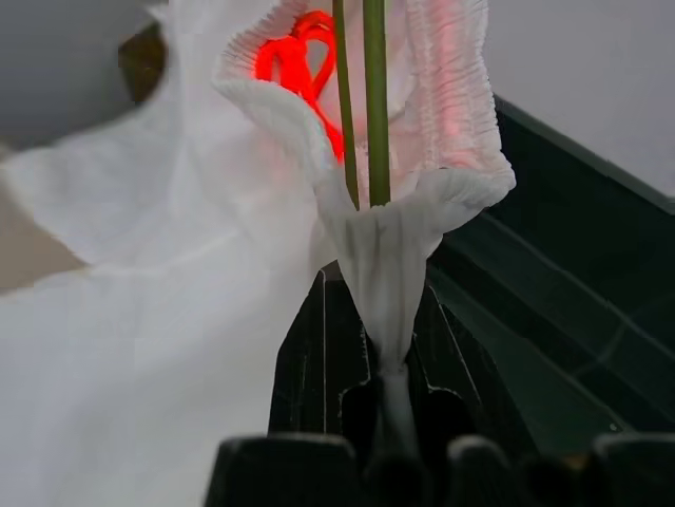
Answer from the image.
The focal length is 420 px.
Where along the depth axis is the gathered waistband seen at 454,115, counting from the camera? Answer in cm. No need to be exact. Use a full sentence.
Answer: The gathered waistband seen at 454,115 is at a depth of 10 cm.
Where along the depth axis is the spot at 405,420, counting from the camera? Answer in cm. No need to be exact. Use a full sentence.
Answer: The spot at 405,420 is at a depth of 6 cm.
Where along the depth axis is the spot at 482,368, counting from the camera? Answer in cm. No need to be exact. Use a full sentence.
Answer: The spot at 482,368 is at a depth of 6 cm.
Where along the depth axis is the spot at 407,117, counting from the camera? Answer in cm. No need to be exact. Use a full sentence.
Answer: The spot at 407,117 is at a depth of 10 cm.
